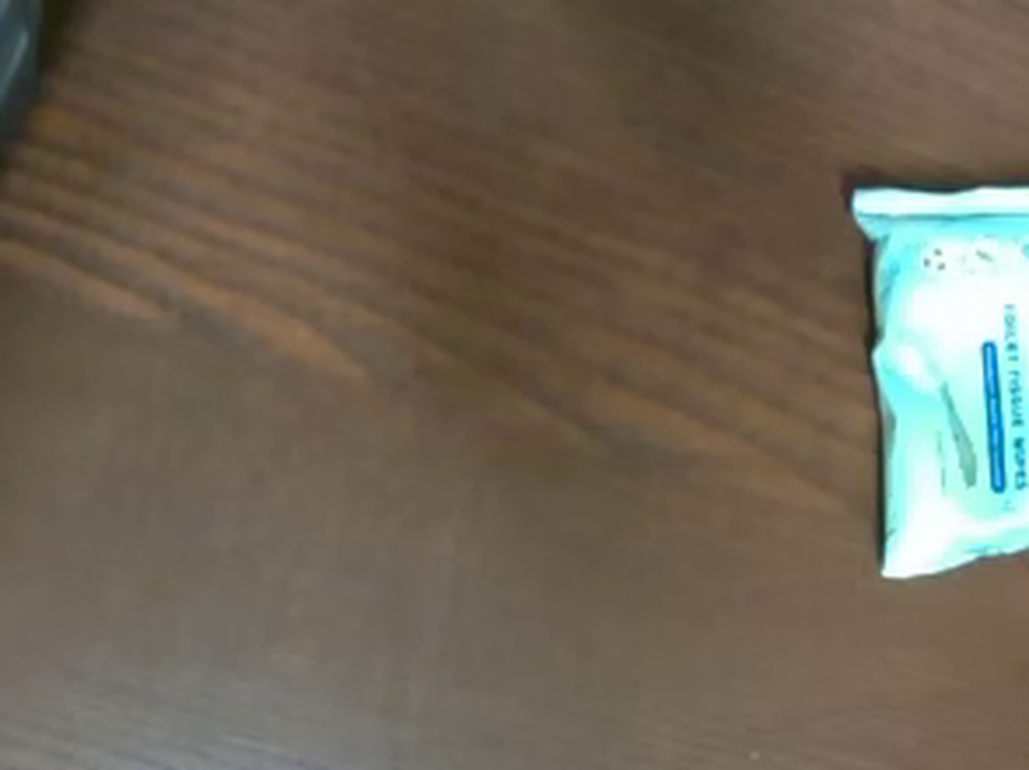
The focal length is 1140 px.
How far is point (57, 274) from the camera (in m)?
0.332
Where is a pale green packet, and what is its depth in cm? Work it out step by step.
Pixel: (988, 253)
Endpoints: (982, 189), (1007, 552)
Span in the image = sqrt((1007 - 982)**2 + (552 - 189)**2) = 364 px
Real span ~ 12.3 cm
Distance = focal length * real span / span in the image = 1140 * 12.3 / 364 = 38.5 cm
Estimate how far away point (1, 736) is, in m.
0.319
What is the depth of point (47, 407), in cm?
32.9
